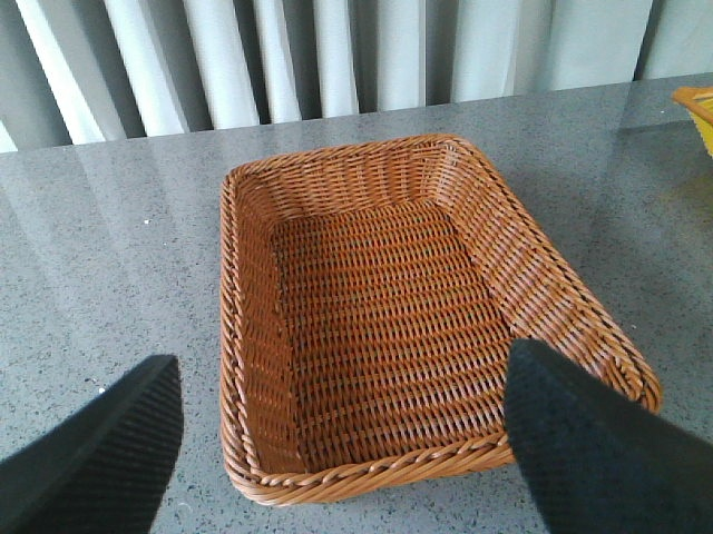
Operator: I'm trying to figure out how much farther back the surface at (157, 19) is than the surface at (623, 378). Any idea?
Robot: 32.5 cm
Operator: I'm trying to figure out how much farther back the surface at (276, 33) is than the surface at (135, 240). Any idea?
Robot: 11.6 cm
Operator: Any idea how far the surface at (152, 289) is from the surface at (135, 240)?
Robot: 8.2 cm
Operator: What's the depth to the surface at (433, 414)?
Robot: 35.7 cm
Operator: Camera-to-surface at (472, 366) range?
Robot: 38.6 cm
